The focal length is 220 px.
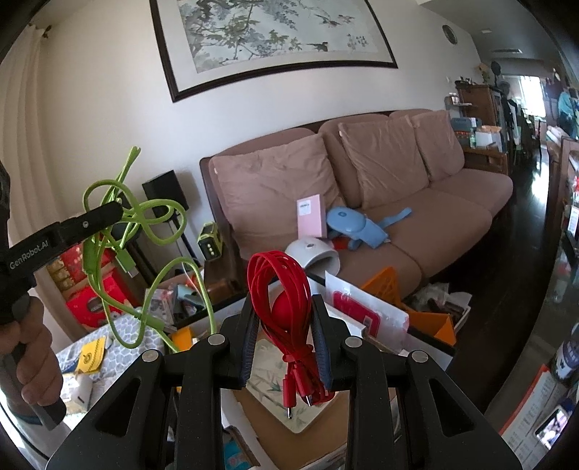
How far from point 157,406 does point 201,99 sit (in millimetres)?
1317

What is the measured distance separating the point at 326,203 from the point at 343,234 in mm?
203

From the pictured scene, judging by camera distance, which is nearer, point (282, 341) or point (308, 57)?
point (282, 341)

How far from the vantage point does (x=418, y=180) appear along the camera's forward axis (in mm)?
1111

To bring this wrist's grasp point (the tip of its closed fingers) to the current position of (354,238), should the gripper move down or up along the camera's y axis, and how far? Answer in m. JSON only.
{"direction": "up", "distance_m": 0.043}

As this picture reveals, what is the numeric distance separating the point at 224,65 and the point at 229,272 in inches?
45.26

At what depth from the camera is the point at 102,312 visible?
689 millimetres

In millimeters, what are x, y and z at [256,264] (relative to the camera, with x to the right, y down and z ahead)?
(-15, 13, 118)

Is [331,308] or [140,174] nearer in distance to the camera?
[331,308]

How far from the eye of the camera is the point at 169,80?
0.879m

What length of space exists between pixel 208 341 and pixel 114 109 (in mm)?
1417

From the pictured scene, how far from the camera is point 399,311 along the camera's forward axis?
234 mm

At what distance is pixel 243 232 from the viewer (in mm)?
928

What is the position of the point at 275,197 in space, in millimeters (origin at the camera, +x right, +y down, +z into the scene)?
(-35, -182, 940)

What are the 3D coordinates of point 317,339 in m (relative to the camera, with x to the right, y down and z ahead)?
(0.015, 0.043, 0.089)

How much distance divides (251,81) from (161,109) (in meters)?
0.532

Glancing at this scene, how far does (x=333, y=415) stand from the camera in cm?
18.3

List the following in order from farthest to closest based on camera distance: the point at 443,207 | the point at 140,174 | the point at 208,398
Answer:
1. the point at 140,174
2. the point at 443,207
3. the point at 208,398

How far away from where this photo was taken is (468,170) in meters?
1.168

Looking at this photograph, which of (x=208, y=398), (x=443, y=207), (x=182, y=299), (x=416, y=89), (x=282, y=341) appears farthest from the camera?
(x=416, y=89)

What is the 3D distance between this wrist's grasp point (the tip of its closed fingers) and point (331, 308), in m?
0.157

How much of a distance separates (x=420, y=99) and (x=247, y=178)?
173.2cm

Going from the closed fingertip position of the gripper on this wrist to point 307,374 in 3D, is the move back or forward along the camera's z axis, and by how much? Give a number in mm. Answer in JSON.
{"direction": "back", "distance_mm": 31}

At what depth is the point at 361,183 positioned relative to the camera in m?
1.091

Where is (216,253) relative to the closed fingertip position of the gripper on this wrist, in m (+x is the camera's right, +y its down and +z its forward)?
(-0.215, 0.006, 0.563)

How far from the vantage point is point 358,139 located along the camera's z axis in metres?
1.064

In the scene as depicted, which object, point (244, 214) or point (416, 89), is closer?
point (244, 214)
